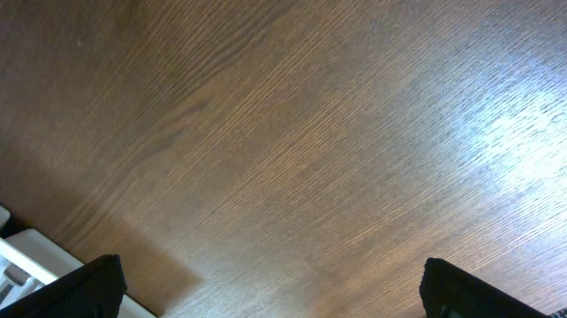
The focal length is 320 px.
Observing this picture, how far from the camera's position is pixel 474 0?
0.714 feet

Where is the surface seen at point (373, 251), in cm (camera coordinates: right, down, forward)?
(8.7, 9.0, 30.7)

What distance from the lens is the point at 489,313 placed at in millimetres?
68

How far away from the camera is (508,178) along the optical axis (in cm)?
26.7

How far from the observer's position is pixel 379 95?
24.7cm

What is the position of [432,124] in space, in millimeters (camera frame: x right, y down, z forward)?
(118, -28, 254)

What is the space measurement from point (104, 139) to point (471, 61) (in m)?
0.311

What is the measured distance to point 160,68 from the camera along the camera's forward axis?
25.1 cm

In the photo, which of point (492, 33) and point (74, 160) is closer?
point (492, 33)

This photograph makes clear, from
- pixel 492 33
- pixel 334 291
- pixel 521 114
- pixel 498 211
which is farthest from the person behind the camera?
pixel 334 291

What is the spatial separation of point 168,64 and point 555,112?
30.1cm

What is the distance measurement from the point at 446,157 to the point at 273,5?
183mm

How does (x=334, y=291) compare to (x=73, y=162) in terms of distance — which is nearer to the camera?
(x=73, y=162)

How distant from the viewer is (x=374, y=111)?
0.253 meters

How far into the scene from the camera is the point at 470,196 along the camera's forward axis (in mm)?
276

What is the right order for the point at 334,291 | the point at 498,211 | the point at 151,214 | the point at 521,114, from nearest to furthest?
the point at 521,114, the point at 498,211, the point at 151,214, the point at 334,291

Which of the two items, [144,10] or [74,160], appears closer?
[144,10]

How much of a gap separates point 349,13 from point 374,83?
2.17 inches

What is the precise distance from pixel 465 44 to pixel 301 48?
0.118 m

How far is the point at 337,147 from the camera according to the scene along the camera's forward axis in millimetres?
267

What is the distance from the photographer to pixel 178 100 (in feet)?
0.853

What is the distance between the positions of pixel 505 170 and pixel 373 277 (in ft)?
0.504

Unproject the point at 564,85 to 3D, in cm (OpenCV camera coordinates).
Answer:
(20.4, -5.4, 23.6)
